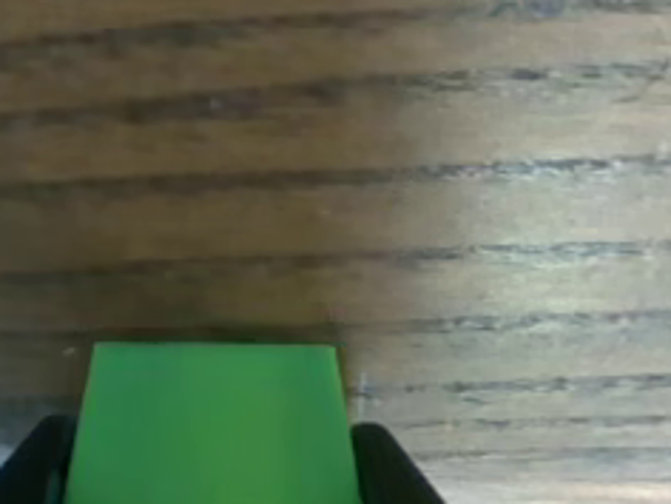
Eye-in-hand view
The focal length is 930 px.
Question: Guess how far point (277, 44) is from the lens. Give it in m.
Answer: 0.088

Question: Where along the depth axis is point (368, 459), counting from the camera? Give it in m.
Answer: 0.084

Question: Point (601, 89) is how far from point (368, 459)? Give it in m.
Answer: 0.043

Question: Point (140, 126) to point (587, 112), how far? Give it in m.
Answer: 0.044

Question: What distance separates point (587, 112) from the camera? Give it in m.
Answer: 0.096

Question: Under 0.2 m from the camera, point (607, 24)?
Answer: Yes

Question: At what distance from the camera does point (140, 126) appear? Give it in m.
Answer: 0.089

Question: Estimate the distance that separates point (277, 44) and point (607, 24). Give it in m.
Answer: 0.032

